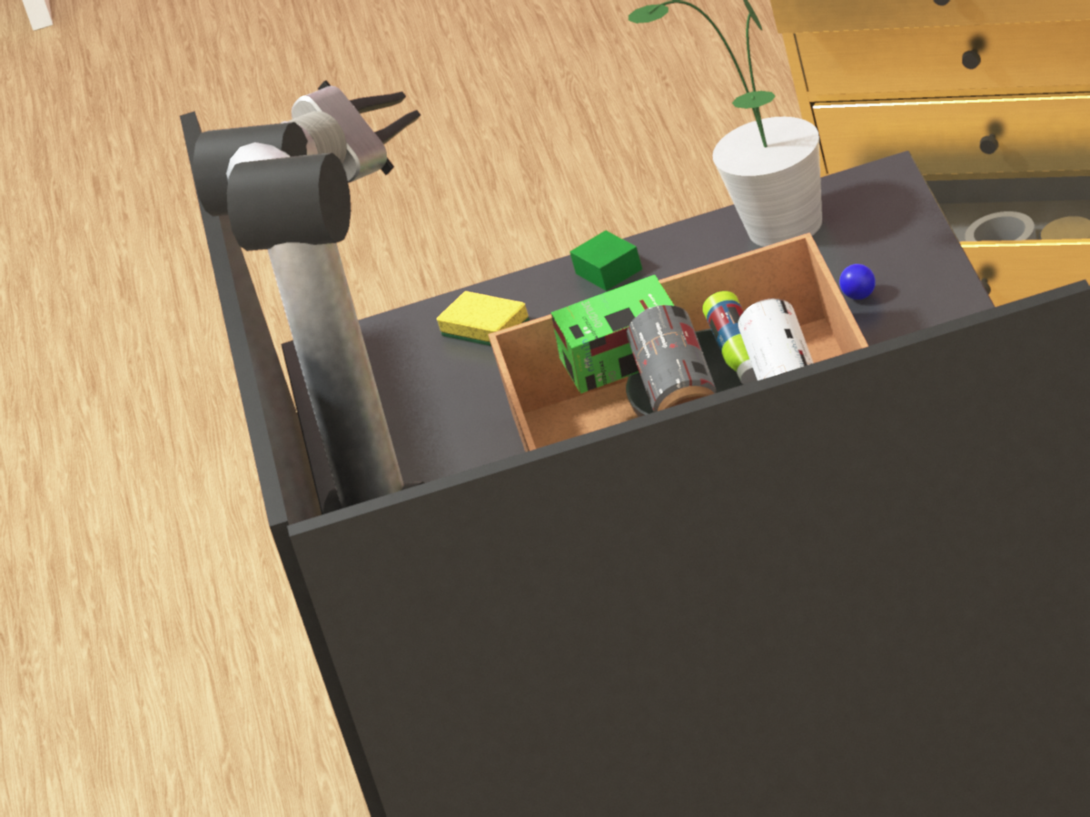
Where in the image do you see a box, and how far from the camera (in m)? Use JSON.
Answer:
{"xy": [603, 332], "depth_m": 4.551}

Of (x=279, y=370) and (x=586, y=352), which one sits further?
(x=279, y=370)

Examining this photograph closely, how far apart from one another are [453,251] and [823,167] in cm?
88.1

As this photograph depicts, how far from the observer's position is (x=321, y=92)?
4.522 meters

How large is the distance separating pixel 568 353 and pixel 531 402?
15.6 cm

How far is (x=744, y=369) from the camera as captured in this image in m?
4.538

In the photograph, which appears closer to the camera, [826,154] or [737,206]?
[737,206]

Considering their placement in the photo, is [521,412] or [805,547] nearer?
[805,547]

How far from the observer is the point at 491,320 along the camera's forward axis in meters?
4.861

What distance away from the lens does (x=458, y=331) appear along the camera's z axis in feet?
16.033

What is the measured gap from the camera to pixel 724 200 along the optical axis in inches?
251.46

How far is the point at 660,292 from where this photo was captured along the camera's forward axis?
4587 mm

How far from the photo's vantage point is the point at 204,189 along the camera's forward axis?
4.385 meters

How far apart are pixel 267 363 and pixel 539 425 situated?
1.085 feet

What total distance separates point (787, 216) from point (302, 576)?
3.418ft

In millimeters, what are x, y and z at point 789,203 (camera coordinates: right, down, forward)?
(301, -252, 4846)

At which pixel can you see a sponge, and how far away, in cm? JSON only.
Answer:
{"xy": [480, 317], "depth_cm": 487.4}

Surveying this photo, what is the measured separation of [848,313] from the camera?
4.513 metres

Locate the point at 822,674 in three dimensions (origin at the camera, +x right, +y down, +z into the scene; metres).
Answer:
(0.297, 0.285, 4.217)
